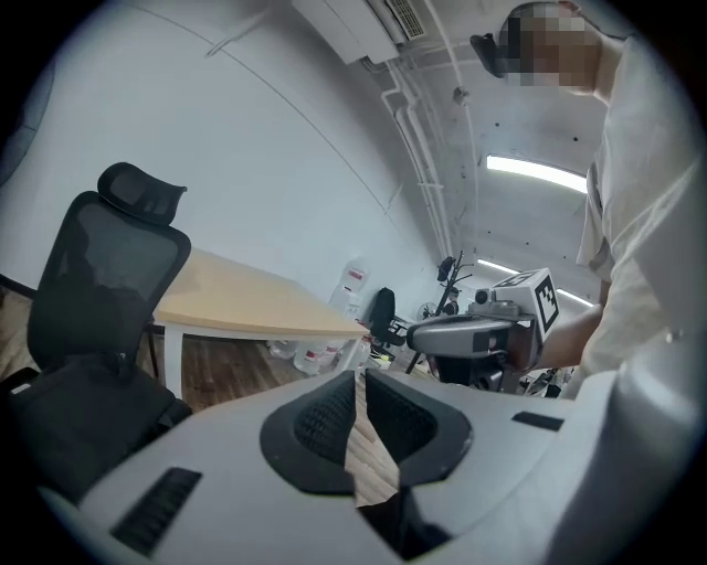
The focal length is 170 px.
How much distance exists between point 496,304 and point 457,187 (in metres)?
3.75

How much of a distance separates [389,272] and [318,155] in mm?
2165

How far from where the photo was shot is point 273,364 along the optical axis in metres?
1.36

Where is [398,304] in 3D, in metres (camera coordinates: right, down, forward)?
(0.985, 0.448, 3.764)

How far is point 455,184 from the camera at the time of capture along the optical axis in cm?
270.9

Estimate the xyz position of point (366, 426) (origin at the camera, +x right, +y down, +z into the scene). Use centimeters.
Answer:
(9.1, 122.1, 117.4)

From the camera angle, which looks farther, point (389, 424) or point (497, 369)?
point (497, 369)

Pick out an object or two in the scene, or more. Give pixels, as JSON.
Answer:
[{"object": "chair", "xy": [102, 283]}]

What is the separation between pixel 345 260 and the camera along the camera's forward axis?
6.889 feet

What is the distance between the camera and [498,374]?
0.478 feet

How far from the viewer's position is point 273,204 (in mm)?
1236

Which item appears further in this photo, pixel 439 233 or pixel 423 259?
pixel 423 259

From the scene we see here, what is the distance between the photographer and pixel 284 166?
1159mm

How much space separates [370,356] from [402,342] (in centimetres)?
96.3

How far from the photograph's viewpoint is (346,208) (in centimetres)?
181.0

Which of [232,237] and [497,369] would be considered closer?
[497,369]

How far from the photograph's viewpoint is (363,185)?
6.114 feet

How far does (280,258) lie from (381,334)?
6.384 ft
